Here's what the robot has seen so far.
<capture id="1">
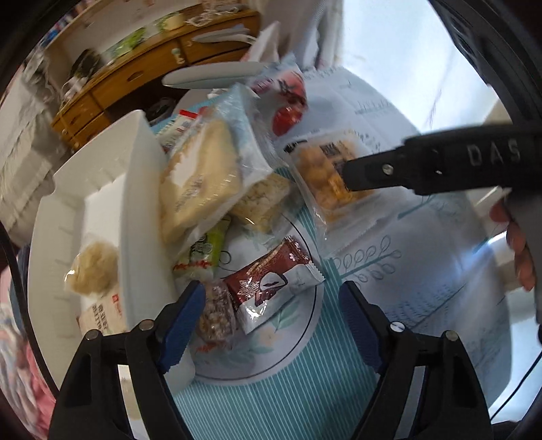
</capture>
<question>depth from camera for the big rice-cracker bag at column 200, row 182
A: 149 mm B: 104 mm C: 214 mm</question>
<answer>A</answer>
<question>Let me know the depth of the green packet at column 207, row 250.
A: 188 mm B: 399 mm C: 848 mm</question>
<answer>A</answer>
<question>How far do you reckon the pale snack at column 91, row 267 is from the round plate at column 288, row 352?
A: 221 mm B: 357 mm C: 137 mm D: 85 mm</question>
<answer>A</answer>
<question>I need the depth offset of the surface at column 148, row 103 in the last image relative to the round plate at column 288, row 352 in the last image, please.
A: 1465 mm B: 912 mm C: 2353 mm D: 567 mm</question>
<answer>B</answer>
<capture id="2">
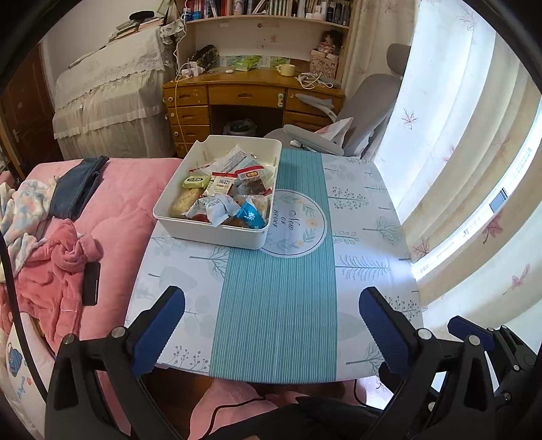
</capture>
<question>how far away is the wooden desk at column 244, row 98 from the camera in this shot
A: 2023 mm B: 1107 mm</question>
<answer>B</answer>
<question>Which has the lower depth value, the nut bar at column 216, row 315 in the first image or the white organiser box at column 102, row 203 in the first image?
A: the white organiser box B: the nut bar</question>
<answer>B</answer>
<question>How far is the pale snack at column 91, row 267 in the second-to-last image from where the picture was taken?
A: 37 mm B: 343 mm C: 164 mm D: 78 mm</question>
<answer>C</answer>
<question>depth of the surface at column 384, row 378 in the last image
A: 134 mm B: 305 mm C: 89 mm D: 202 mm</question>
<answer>C</answer>
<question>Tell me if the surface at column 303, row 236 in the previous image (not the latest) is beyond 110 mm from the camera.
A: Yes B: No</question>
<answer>A</answer>
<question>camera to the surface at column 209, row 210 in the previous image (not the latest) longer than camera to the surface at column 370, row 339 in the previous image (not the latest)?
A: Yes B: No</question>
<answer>A</answer>
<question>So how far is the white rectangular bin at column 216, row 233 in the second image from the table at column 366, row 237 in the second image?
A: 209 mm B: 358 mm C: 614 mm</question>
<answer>B</answer>
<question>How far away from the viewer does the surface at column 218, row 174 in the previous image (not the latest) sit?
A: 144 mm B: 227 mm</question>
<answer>A</answer>
